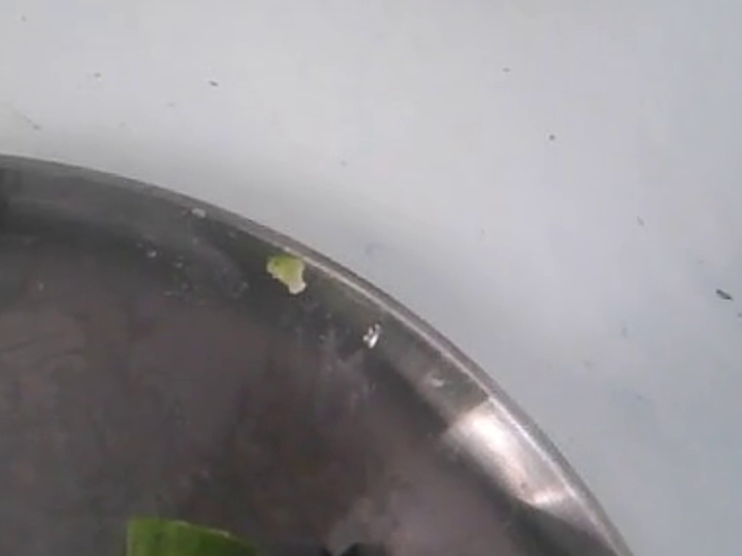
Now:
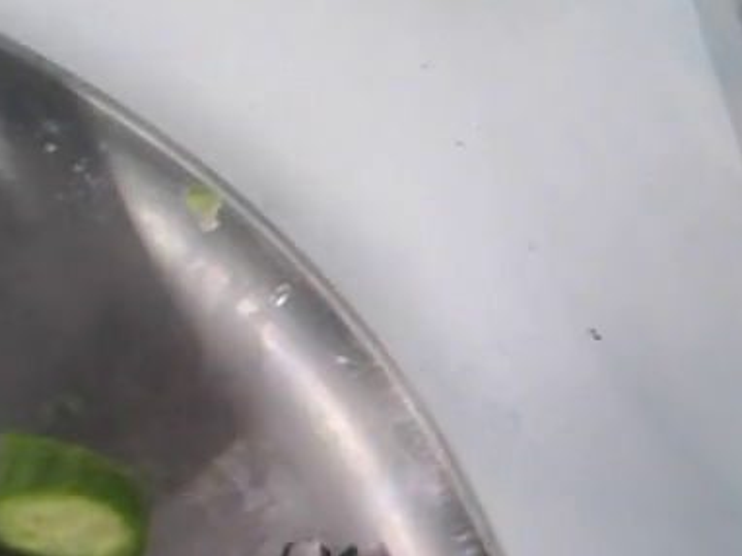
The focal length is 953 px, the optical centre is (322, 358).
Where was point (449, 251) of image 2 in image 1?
[555, 250]
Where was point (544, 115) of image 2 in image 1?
[639, 83]
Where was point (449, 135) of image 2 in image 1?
[539, 133]
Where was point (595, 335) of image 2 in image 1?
[724, 295]
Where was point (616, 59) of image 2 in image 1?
out of view
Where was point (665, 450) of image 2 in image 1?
out of view
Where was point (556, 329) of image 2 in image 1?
[680, 300]
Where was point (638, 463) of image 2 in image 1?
out of view
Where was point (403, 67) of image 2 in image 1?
[482, 79]
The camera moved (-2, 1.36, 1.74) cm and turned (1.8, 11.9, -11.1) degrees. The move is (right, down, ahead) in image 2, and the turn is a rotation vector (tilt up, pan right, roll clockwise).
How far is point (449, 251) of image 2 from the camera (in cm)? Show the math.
In image 1: (555, 250)
Lens distortion: small
Without the rotation = (555, 250) rotated by (-1.8, -11.9, 11.1) degrees = (366, 309)
Parallax in x = 366 − 449 = -83 px
Pixels from centre = 366 − 322 = 44 px
Depth = (focal length × move right − pixels from centre × move ahead) / parallax = (953 × (-2) − 44 × 1.74) / (-83) = (-1906 − 76.56) / (-83) = -1982.56 / (-83) = 23.9 cm
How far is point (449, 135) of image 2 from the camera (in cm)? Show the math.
In image 1: (539, 133)
Lens distortion: small
Without the rotation = (539, 133) rotated by (-1.8, -11.9, 11.1) degrees = (373, 196)
Parallax in x = 373 − 449 = -76 px
Pixels from centre = 373 − 322 = 51 px
Depth = (focal length × move right − pixels from centre × move ahead) / parallax = (953 × (-2) − 51 × 1.74) / (-76) = (-1906 − 88.74) / (-76) = -1994.74 / (-76) = 26.2 cm
